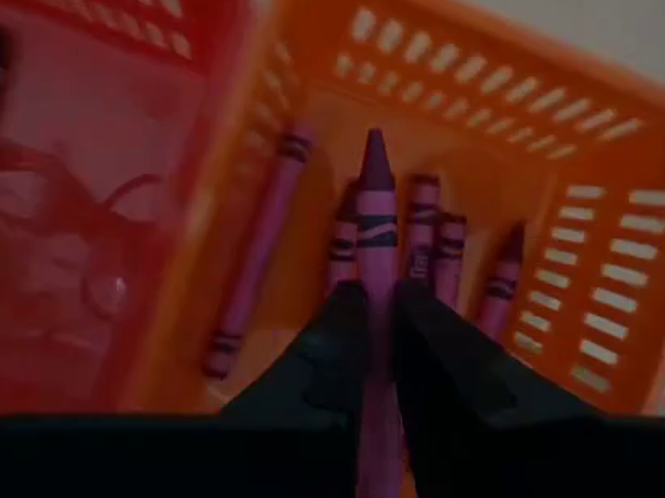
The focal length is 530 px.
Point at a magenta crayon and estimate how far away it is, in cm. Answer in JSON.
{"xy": [294, 151], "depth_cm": 15.4}
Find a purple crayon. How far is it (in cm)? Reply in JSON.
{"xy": [377, 281], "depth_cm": 9.9}
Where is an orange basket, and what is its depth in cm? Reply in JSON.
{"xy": [568, 148], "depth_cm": 15.0}
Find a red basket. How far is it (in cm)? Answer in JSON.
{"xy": [124, 12], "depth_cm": 13.5}
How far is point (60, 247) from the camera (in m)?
0.15
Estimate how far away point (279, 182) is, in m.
0.15
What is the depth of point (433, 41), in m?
0.12
